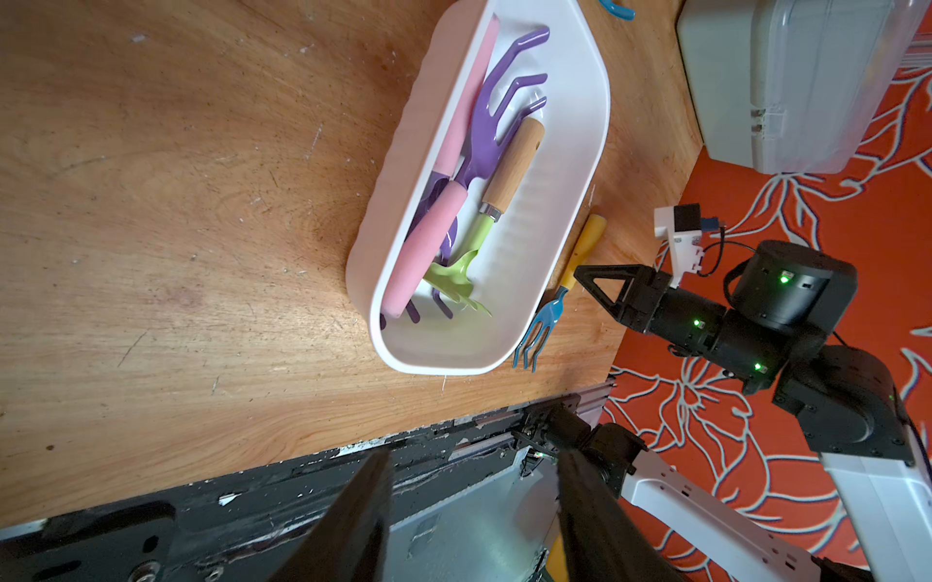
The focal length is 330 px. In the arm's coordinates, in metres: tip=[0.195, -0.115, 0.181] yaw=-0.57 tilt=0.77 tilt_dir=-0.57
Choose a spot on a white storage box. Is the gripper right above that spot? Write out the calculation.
White storage box: pixel (464, 344)
Going straight down, the gripper lands at: (284, 276)
Error right in the picture ~ 0.106 m
Error up in the picture ~ -0.079 m
Picture right, in the arm's axes = (cos(yaw), sin(yaw)) = (cos(-0.57), sin(-0.57)) = (0.842, -0.540)
Picture up, in the arm's axes = (-sin(yaw), cos(yaw)) = (0.540, 0.842)
Move = error right * picture right + error up * picture up = 0.106 * (0.842, -0.540) + (-0.079) * (0.540, 0.842) = (0.047, -0.124) m
New position = tip + move = (0.195, -0.115) + (0.047, -0.124) = (0.242, -0.239) m
Length of the move = sqrt(0.047**2 + (-0.124)**2) = 0.133 m
Lined up (within 0.02 m)? 0.133 >= 0.02, so no
